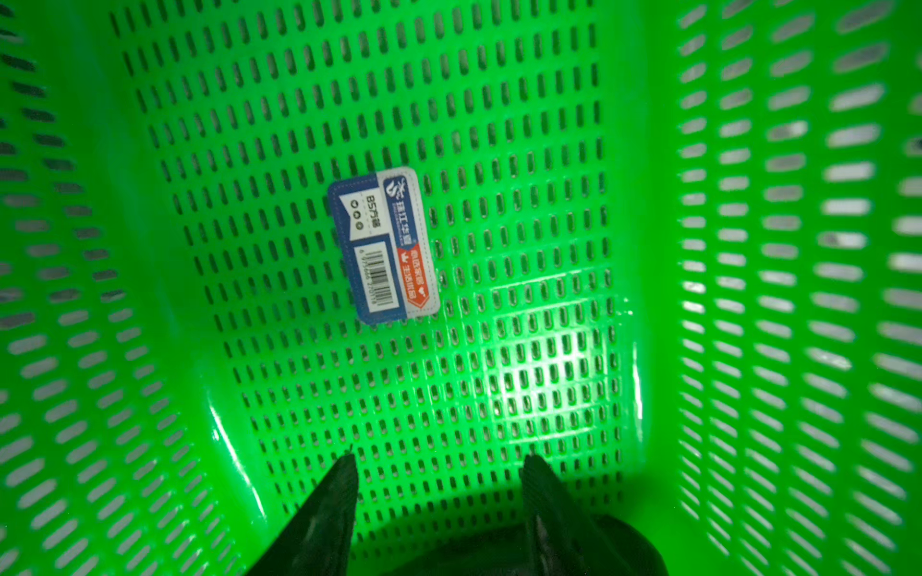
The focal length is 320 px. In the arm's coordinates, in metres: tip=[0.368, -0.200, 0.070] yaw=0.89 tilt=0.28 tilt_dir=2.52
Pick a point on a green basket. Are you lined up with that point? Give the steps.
Green basket: pixel (664, 161)
Where the gripper would land: (448, 384)
Gap right in the image ≈ 0.080 m
Gap up in the image ≈ 0.088 m
Image right, in the arm's axes = (cos(yaw), sin(yaw)) = (cos(0.89), sin(0.89)) = (0.629, 0.777)
Image up, in the arm's axes = (-sin(yaw), cos(yaw)) = (-0.777, 0.629)
Move = gap right × image right + gap up × image up = 0.080 × (0.629, 0.777) + 0.088 × (-0.777, 0.629) = (-0.018, 0.118) m
Goal = tip + move = (0.368, -0.200) + (-0.018, 0.118) = (0.350, -0.082) m
Length of the move = √((-0.018)² + 0.118²) = 0.119 m
Lined up (within 0.02 m)? 0.119 ≥ 0.02, so no
